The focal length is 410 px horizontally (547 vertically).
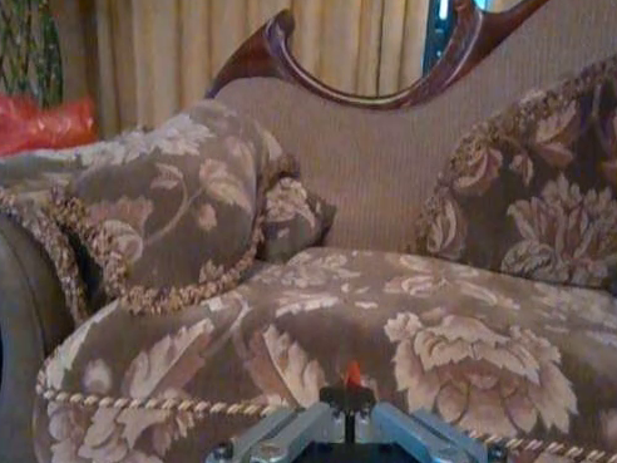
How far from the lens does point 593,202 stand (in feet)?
3.204

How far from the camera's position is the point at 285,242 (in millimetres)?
1045

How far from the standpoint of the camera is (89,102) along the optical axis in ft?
3.932

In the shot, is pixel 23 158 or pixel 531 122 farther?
pixel 531 122

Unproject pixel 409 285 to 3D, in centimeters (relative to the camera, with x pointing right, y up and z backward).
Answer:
(21.1, -8.4, -83.7)

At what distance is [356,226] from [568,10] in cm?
80.8

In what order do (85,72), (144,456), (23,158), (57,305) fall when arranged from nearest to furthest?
(144,456), (57,305), (23,158), (85,72)

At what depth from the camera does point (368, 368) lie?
55.6 centimetres

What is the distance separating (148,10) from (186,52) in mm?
222

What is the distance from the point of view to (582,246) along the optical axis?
0.973 meters

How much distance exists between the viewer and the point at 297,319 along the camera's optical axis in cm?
65.7

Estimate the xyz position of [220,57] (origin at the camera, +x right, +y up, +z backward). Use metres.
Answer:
(-0.439, 0.651, -2.100)

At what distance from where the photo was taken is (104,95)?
7.206 feet

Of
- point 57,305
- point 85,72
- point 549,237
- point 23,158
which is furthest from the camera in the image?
point 85,72

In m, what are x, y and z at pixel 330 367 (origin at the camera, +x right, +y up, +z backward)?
(0.031, -0.142, -0.562)

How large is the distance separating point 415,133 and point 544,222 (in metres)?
0.468

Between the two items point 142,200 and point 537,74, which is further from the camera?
point 537,74

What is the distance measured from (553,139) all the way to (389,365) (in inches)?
29.80

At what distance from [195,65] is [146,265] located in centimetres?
162.3

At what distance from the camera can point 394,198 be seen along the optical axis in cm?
128.1

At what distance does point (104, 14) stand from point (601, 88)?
2.106m

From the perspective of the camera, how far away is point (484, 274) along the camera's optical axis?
3.187ft
